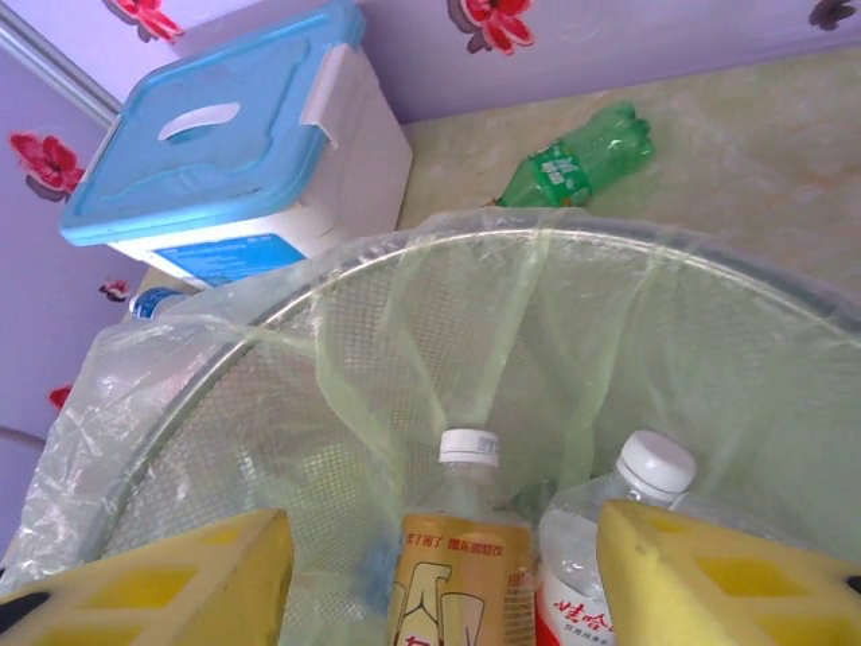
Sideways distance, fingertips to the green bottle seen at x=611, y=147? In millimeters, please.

151 millimeters right, roughly.

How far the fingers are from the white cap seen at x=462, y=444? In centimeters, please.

16.6 centimeters.

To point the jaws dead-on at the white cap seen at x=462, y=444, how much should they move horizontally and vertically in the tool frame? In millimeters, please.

You'd move 12 millimeters right and 89 millimeters down.

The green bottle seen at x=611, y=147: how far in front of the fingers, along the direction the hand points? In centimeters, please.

Estimated 40.3 centimeters.

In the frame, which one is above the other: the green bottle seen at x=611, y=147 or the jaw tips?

In the frame, the green bottle seen at x=611, y=147 is above the jaw tips.

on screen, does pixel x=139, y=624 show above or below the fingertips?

In the picture, pixel x=139, y=624 is below the fingertips.

